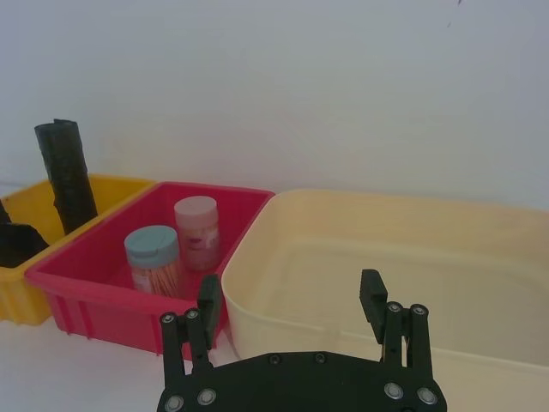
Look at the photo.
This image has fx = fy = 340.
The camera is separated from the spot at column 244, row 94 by 19 inches.
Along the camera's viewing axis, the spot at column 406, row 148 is 18 inches out.
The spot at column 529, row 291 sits 14 inches from the camera.
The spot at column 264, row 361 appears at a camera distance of 4 inches.
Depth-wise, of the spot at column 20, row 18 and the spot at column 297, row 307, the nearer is the spot at column 297, row 307.
